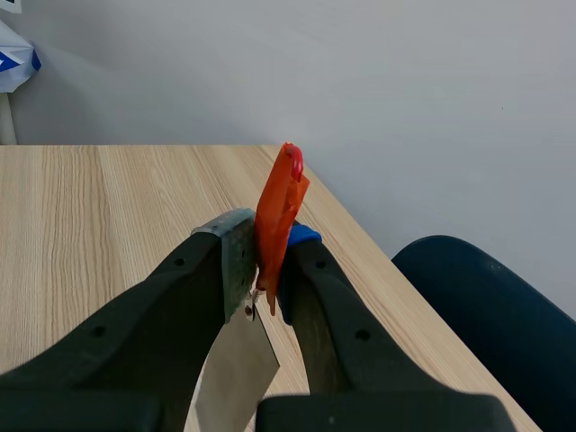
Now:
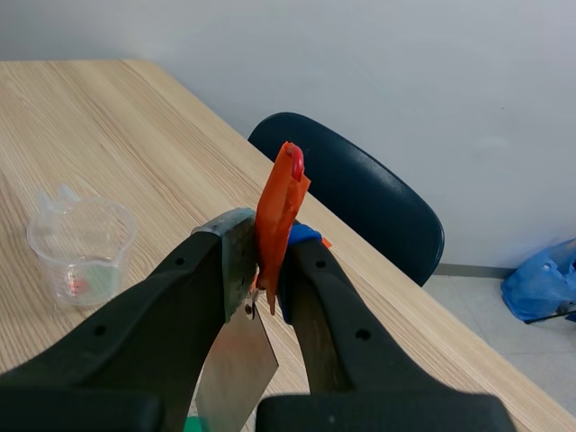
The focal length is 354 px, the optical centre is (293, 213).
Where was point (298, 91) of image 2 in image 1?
[444, 193]
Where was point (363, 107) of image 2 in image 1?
[522, 219]
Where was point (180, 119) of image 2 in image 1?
[316, 225]
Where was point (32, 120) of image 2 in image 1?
[166, 217]
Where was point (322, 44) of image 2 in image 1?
[486, 146]
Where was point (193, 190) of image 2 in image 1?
hidden
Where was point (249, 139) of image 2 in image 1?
[394, 260]
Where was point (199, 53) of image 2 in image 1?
[340, 145]
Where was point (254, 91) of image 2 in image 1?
[393, 188]
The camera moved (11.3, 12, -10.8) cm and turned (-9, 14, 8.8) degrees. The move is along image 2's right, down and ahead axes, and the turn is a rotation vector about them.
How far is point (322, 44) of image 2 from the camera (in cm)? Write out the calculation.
Match in image 1: (486, 146)
Lens distortion: small
With the camera's turn undone = (486, 146) rotated by (9, -14, -8.8) degrees = (376, 74)
Disparity in x = 376 − 322 = 54 px
Pixels from centre = 376 − 293 = 83 px
Depth = (focal length × move right − pixels from centre × move ahead) ÷ disparity = (354 × 11.3 − 83 × (-10.8)) ÷ 54 = (4000.2 − (-896.4)) ÷ 54 = 4896.6 ÷ 54 = 90.7 cm
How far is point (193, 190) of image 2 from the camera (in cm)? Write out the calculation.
Match in image 1: hidden, so can't triangulate
Depth by eye ≈ 55.7 cm
